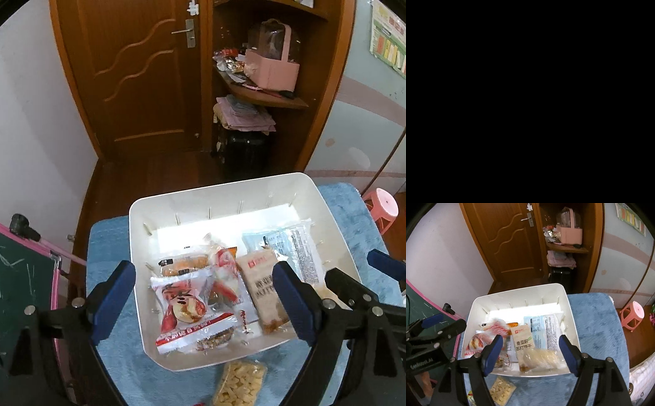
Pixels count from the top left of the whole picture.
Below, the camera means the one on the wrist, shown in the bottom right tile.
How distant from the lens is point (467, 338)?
0.237m

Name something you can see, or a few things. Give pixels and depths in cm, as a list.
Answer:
- blue counter cover [597,328]: 25.6 cm

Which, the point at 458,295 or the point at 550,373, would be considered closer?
the point at 550,373

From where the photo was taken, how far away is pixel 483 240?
901 mm

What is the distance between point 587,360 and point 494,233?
136.9 cm

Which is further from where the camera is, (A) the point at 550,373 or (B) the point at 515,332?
(B) the point at 515,332

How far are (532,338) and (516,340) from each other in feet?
0.154

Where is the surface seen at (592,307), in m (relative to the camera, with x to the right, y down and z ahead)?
(0.229, -0.011, 0.299)

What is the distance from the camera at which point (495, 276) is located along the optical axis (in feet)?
4.819

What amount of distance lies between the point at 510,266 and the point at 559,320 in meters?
1.298

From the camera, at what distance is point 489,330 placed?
254 millimetres

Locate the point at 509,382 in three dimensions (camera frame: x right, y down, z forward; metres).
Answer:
(-0.061, 0.201, 0.209)

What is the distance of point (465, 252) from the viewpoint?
778mm

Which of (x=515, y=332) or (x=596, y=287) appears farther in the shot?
(x=596, y=287)

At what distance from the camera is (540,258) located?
1166mm

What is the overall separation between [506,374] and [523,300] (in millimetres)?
238

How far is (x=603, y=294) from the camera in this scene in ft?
1.046

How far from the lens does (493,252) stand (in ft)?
3.532
